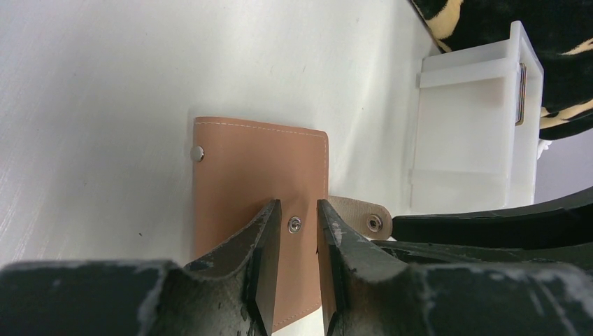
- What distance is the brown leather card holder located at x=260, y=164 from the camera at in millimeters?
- 143 mm
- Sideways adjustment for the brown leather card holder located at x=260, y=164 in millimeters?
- left by 17 mm
